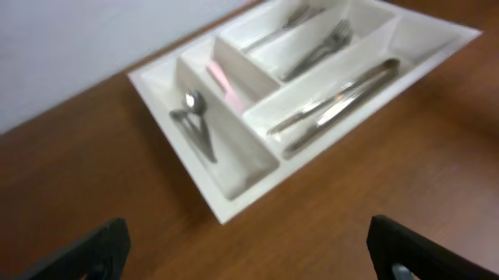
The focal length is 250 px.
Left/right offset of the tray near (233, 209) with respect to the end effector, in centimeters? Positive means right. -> -1.7
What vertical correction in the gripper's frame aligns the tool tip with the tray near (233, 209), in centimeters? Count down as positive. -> 10.8
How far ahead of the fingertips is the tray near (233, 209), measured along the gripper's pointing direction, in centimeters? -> 13.4
